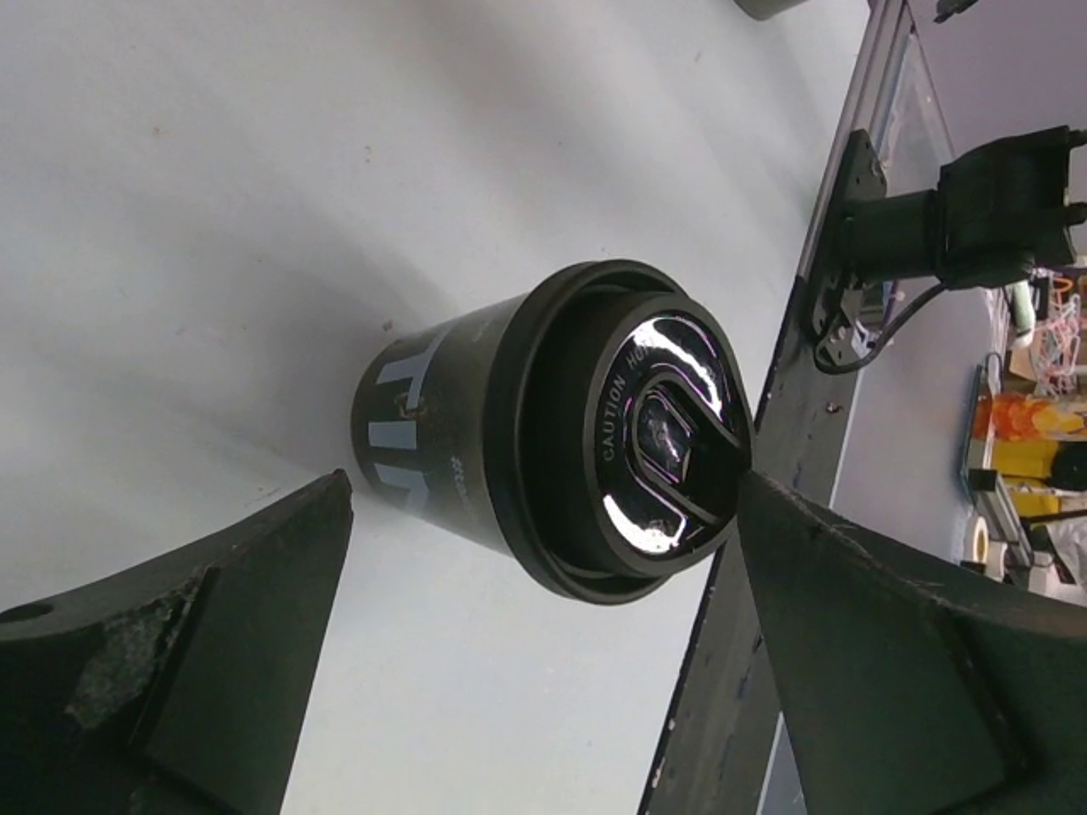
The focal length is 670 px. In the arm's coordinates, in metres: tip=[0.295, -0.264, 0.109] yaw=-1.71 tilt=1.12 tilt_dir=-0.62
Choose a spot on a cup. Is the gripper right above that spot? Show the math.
Cup: at (564, 425)
Where the gripper would land: (540, 491)
Gap right in the picture: about -0.001 m
Gap up in the picture: about 0.015 m
Picture right, in the arm's axes = (cos(yaw), sin(yaw)) = (cos(-1.71), sin(-1.71)) = (-0.139, -0.990)
Picture up, in the arm's axes = (-sin(yaw), cos(yaw)) = (0.990, -0.139)
Move = gap right * picture right + gap up * picture up = -0.001 * (-0.139, -0.990) + 0.015 * (0.990, -0.139) = (0.015, -0.001) m
Target = tip + move = (0.295, -0.264) + (0.015, -0.001) = (0.310, -0.265) m
Length of the move = sqrt(0.015^2 + (-0.001)^2) = 0.015 m
Lined up (within 0.02 m)? 0.015 < 0.02, so yes
